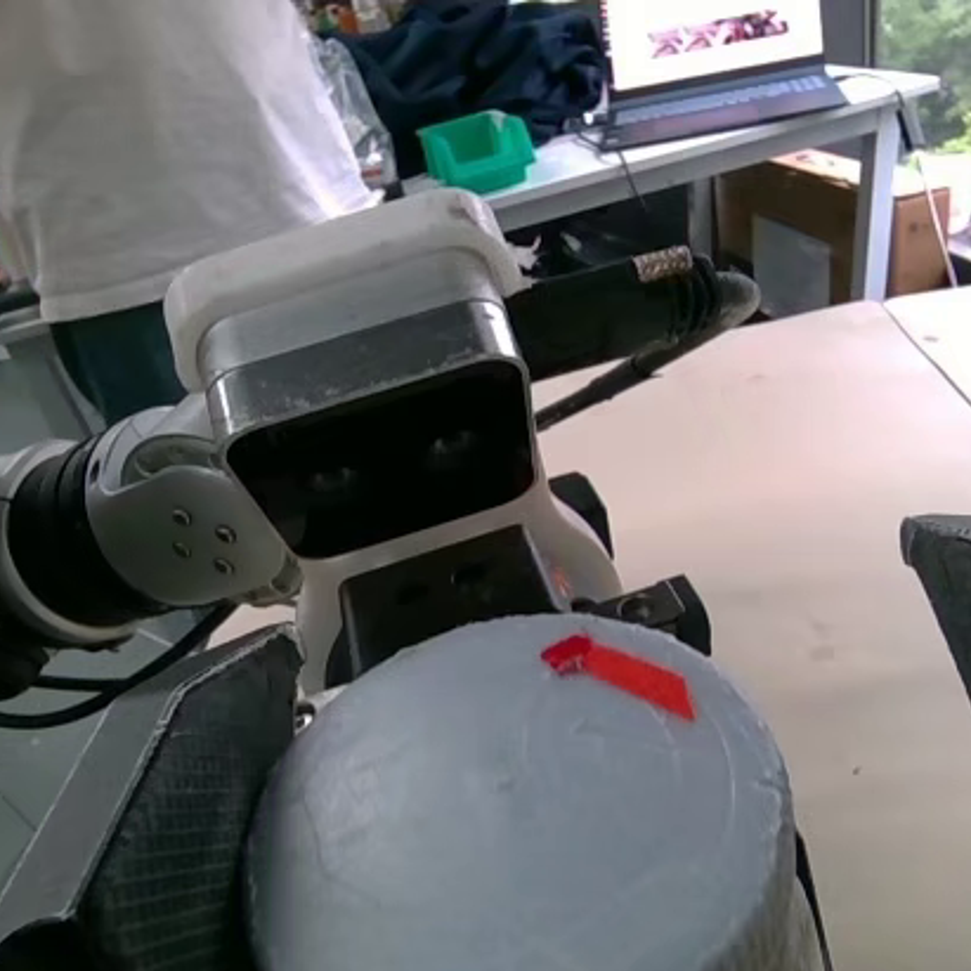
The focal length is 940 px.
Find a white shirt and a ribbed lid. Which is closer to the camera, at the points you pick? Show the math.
White shirt: pixel (133, 121), depth ≈ 90.7 cm
Ribbed lid: pixel (520, 825), depth ≈ 7.4 cm
Comparison: 7.4 < 90.7
Closer to the camera: ribbed lid
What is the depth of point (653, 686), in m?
0.087
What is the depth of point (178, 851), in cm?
7.1
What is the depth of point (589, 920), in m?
0.069
